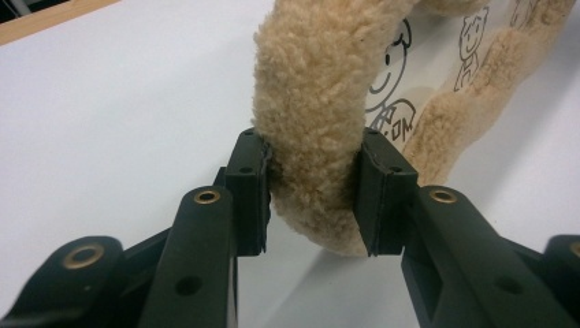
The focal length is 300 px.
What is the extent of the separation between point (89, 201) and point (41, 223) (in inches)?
0.95

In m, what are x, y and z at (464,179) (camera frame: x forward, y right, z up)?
(0.174, 0.103, -0.009)

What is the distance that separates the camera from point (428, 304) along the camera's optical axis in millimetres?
70

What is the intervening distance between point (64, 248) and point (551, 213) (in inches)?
8.36

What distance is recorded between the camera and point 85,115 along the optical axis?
21.3 centimetres

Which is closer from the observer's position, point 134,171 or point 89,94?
point 134,171

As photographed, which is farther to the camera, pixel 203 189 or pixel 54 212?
pixel 54 212

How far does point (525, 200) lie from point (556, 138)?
0.064 metres

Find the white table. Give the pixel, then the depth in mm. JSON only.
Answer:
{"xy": [125, 103], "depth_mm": 222}

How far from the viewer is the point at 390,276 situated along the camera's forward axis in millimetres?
139

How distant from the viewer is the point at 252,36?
0.283 metres

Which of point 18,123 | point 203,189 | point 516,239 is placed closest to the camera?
point 203,189

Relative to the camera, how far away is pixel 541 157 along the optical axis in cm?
18.4

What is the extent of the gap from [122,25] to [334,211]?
31.5 cm

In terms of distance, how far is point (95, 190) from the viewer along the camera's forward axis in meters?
0.171

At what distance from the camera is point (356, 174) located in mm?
98

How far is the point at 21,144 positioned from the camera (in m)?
0.195

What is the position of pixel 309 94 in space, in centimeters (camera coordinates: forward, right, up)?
(8.7, 0.6, 2.0)
